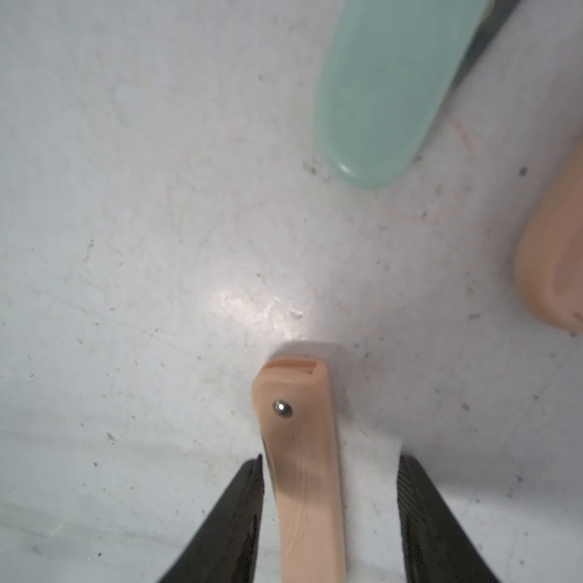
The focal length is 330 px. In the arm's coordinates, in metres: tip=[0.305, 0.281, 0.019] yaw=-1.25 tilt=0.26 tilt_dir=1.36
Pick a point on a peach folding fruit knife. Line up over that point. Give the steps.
Peach folding fruit knife: at (304, 455)
Spot straight below the gripper: (330, 477)
Offset right in the picture ~ -0.007 m
Offset up in the picture ~ 0.011 m
Picture right, in the arm's axes = (cos(yaw), sin(yaw)) = (cos(-1.25), sin(-1.25)) = (0.315, -0.949)
Picture up, in the arm's axes = (-sin(yaw), cos(yaw)) = (0.949, 0.315)
Move = offset right * picture right + offset up * picture up = -0.007 * (0.315, -0.949) + 0.011 * (0.949, 0.315) = (0.008, 0.010) m
New position = tip + move = (0.305, 0.281) + (0.008, 0.010) = (0.313, 0.291) m
Distance to move = sqrt(0.008**2 + 0.010**2) = 0.013 m
Lined up before moving (within 0.02 m)? 0.013 < 0.02, so yes
